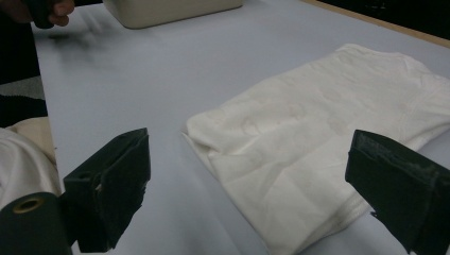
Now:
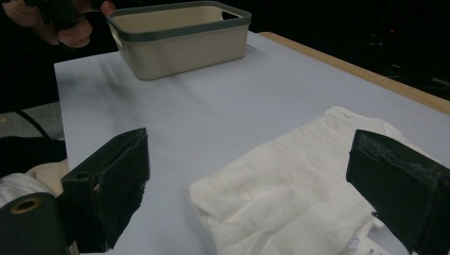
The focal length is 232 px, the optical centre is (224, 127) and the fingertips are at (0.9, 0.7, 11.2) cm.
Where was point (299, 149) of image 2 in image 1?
[311, 82]
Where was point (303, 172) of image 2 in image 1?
[316, 105]
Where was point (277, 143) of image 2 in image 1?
[286, 77]
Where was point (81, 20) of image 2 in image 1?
out of view
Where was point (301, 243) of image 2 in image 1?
[319, 175]
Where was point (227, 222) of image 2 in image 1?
[233, 155]
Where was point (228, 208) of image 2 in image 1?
[233, 142]
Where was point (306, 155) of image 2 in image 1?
[319, 88]
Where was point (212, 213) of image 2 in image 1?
[215, 146]
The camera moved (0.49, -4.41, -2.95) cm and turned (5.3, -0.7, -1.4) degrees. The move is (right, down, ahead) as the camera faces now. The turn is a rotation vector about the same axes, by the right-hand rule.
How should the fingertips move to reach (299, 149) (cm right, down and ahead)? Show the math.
In image 1: (311, 82)
Lens distortion: small
Without the rotation = (311, 82) rotated by (-5.3, 0.7, 1.4) degrees = (314, 106)
Shift in y = 106 - 149 = -43 px
Pixels from centre = 106 - 127 = -21 px
Depth = (focal length * move down - pixels from centre * move ahead) / shift = (232 * (-4.41) - (-21) * (-2.95)) / (-43) = (-1023.12 - 61.95) / (-43) = -1085.07 / (-43) = 25.2 cm
Right of the camera = (x - centre x) * depth / focal length = (299 - 224) * 25.2 / 232 = 8.1 cm
Down from the camera = (y - centre y) * depth / focal length = (149 - 127) * 25.2 / 232 = 2.4 cm
Offset = (right, down, depth) - fingertips = (8.1, 2.4, 25.2) - (0.9, 0.7, 11.2) = (7.2, 1.7, 14.0) cm
Between the fingers? no
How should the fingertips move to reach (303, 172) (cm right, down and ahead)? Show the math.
In image 1: (316, 105)
Lens distortion: small
Without the rotation = (316, 105) rotated by (-5.3, 0.7, 1.4) degrees = (319, 129)
Shift in y = 129 - 172 = -43 px
Pixels from centre = 129 - 127 = 2 px
Depth = (focal length * move down - pixels from centre * move ahead) / shift = (232 * (-4.41) - 2 * (-2.95)) / (-43) = (-1023.12 - (-5.9)) / (-43) = -1017.22 / (-43) = 23.7 cm
Right of the camera = (x - centre x) * depth / focal length = (303 - 224) * 23.7 / 232 = 8.1 cm
Down from the camera = (y - centre y) * depth / focal length = (172 - 127) * 23.7 / 232 = 4.6 cm
Offset = (right, down, depth) - fingertips = (8.1, 4.6, 23.7) - (0.9, 0.7, 11.2) = (7.2, 3.9, 12.5) cm
Between the fingers? no
